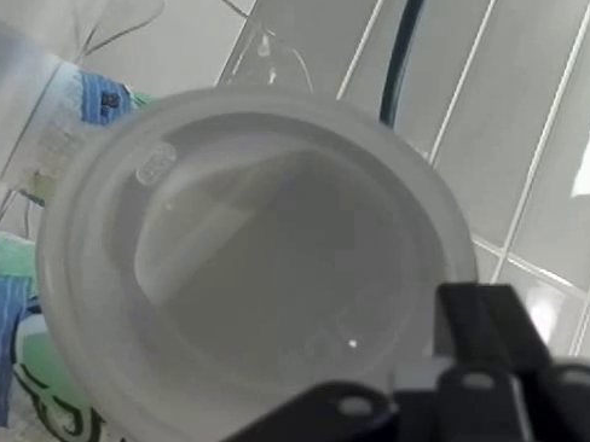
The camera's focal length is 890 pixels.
Relative to the camera, the point at [186, 354] sits at a depth of 19.0 centimetres.
The nearer to the camera, of the point at [103, 104] and the point at [139, 83], is the point at [103, 104].
In this photo, of the point at [369, 268] and the point at [462, 92], the one closer to the camera is the point at [369, 268].
Looking through the camera, the point at [271, 75] is about 73.9 centimetres away.
The straight-line distance between the point at [287, 306] and the point at [271, 75] is 56.2 centimetres.
The distance from the camera to the point at [287, 306] is 19.5 centimetres.
The actual distance between the point at [103, 104] and the point at [369, 268] is close to 21.6 centimetres.
